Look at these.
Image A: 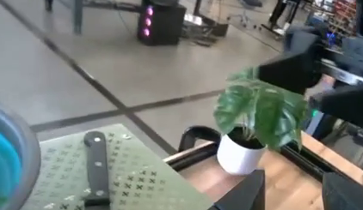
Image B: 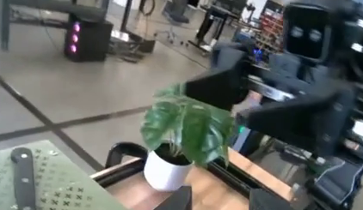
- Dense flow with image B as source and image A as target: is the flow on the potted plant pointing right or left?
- right
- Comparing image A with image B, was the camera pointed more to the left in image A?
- yes
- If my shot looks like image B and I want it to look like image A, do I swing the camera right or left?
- left
